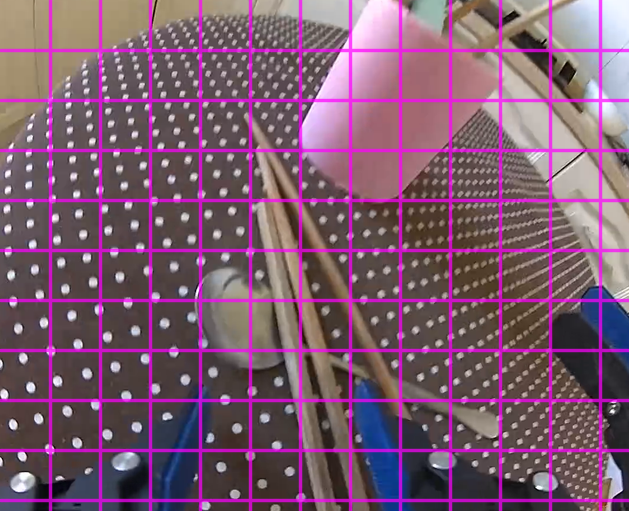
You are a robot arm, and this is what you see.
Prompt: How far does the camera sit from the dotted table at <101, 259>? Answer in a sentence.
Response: From the lens, the dotted table at <101, 259> is about 5.3 inches away.

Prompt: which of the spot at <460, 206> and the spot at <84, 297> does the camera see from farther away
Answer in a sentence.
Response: In terms of distance to the camera, between the spot at <460, 206> and the spot at <84, 297> the larger belongs to the spot at <460, 206>.

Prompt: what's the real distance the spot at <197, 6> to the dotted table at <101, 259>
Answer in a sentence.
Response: The vector from the spot at <197, 6> to the dotted table at <101, 259> has a length of 43.4 inches.

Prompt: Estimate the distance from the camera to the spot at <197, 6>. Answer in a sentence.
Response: From the lens, the spot at <197, 6> is about 34.5 inches away.

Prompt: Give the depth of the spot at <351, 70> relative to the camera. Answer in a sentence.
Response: From the lens, the spot at <351, 70> is about 6.8 inches away.

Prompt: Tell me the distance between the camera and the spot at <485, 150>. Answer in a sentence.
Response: In camera coordinates, the spot at <485, 150> has a depth of 14.1 inches.

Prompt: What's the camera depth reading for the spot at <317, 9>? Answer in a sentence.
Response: The spot at <317, 9> has a depth from the camera of 28.5 inches.

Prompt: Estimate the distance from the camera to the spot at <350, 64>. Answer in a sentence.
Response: The spot at <350, 64> lies at roughly 6.8 inches from the camera.

